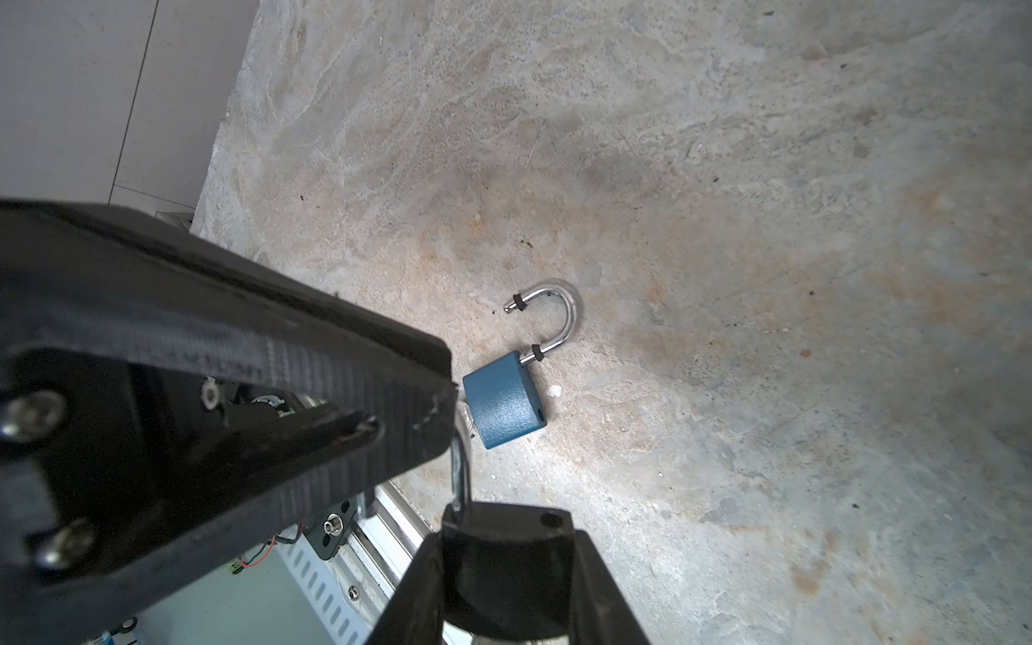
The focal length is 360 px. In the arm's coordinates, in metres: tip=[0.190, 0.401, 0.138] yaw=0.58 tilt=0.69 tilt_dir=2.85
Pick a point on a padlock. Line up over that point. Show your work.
Padlock: pixel (503, 397)
Where the gripper would land: (493, 555)
Gap right in the picture ~ -0.048 m, after correcting for the viewing angle (in raw pixels, the point is right of the landing spot)
Gap up in the picture ~ 0.028 m
Picture right, in the arm's axes = (cos(yaw), sin(yaw)) = (cos(0.58), sin(0.58)) = (0.836, 0.548)
Picture up, in the arm's axes = (-sin(yaw), cos(yaw)) = (-0.548, 0.836)
Move = gap right * picture right + gap up * picture up = -0.048 * (0.836, 0.548) + 0.028 * (-0.548, 0.836) = (-0.055, -0.003) m
Goal = tip + move = (0.190, 0.401) + (-0.055, -0.003) = (0.135, 0.398) m
Length of the move = sqrt((-0.055)**2 + (-0.003)**2) = 0.055 m
Lined up to begin with (within 0.02 m)? 0.055 >= 0.02, so no
